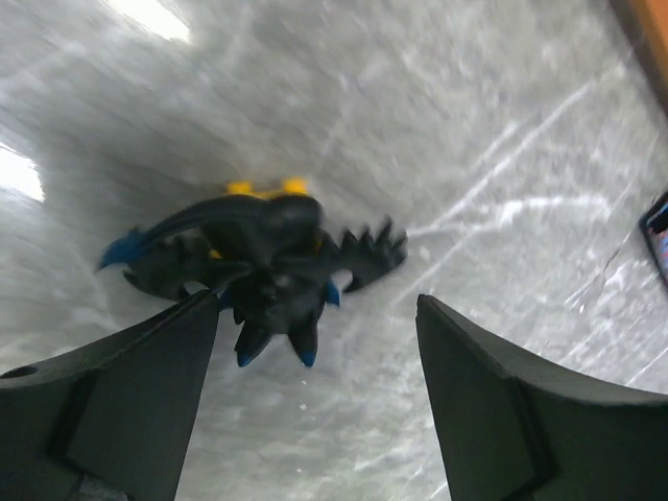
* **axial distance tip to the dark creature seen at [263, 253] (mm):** 6
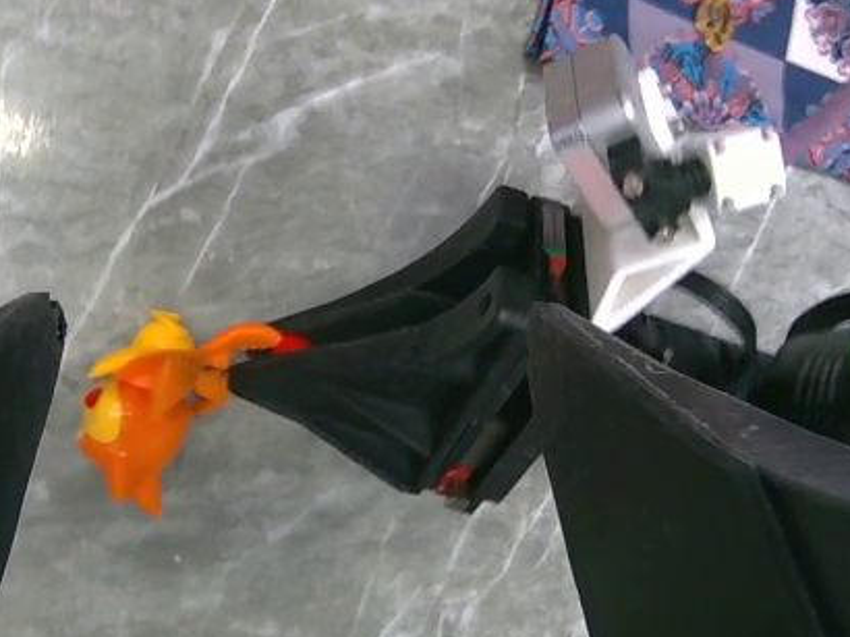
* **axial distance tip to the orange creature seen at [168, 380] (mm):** 54
